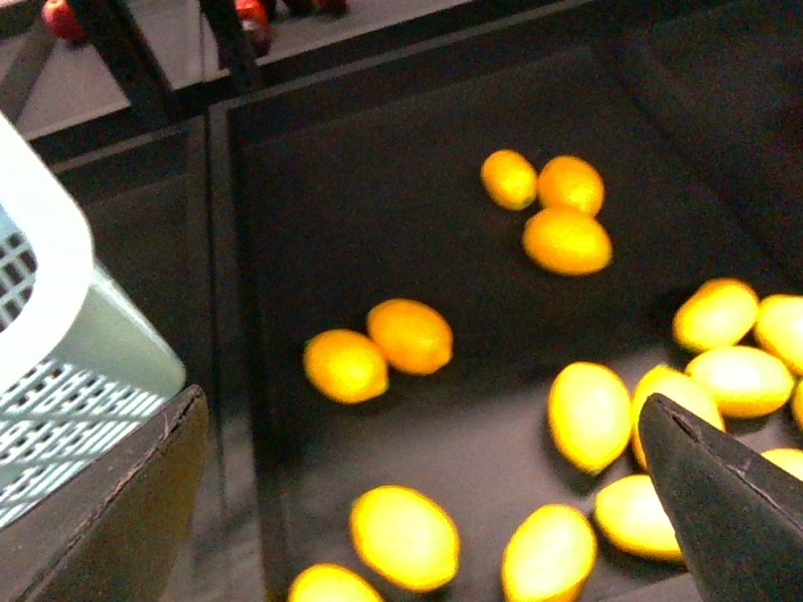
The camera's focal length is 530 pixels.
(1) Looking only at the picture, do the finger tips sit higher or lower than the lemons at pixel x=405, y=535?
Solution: Higher.
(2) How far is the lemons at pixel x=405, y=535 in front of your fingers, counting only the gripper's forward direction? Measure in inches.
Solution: 6.4 in.
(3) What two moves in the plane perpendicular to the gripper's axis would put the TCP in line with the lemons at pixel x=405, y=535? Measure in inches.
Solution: 0.4 in to the right and 10.7 in down.
